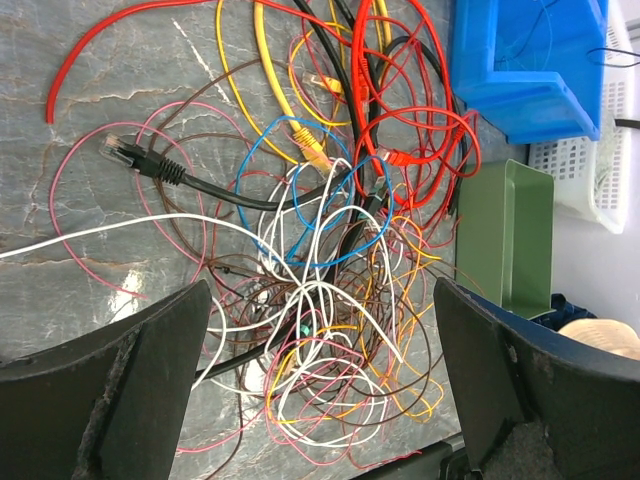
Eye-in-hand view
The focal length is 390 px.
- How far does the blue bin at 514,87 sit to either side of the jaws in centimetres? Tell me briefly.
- 20.8 cm to the right or so.
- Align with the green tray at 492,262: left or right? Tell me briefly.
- Right, that's it.
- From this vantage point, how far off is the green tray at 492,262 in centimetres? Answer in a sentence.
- It's 45.1 cm away.
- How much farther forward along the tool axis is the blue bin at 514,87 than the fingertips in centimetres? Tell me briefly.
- About 31.7 cm.
